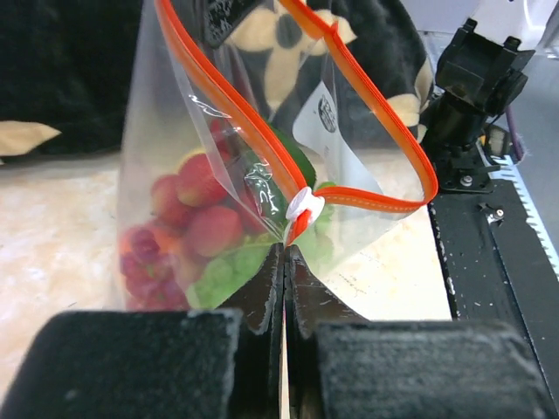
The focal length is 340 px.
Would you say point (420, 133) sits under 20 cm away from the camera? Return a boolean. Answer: false
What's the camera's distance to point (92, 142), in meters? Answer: 0.383 m
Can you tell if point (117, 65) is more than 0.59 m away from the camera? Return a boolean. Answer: false
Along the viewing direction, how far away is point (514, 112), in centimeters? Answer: 52.0 cm
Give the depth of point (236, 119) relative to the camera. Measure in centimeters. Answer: 14.8 cm
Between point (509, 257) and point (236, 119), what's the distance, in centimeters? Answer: 35.0 cm
